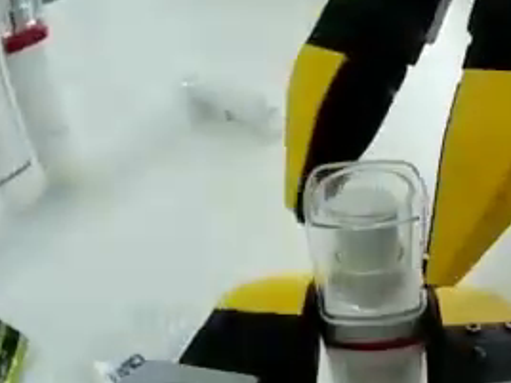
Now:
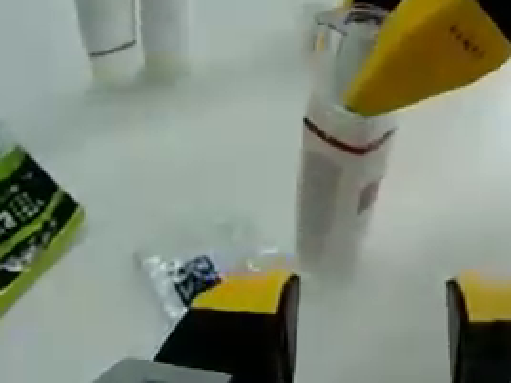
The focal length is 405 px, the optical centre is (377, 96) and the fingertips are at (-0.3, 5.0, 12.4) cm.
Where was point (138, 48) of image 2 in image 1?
[35, 167]
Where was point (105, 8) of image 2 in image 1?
out of view
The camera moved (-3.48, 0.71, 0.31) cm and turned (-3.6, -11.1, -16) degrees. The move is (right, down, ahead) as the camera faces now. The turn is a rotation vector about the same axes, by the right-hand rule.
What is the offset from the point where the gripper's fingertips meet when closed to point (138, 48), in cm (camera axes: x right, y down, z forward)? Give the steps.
Match in image 1: (35, 167)
Lens distortion: too large to triangulate
Estimated depth ≈ 26.8 cm
Right of the camera ≈ -18.2 cm
Down from the camera ≈ -3.7 cm
From the fingertips = (right, down, depth) − fingertips = (-18.2, -3.7, 26.8) − (-0.3, 5.0, 12.4) = (-17.9, -8.7, 14.4) cm
Between the fingers? no
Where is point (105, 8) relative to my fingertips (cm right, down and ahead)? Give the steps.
Match in image 1: out of view, so can't triangulate
Estimated depth ≈ 22.7 cm
Right of the camera ≈ -18.6 cm
Down from the camera ≈ -6.0 cm
From the fingertips = (right, down, depth) − fingertips = (-18.6, -6.0, 22.7) − (-0.3, 5.0, 12.4) = (-18.3, -11.0, 10.3) cm
Between the fingers? no
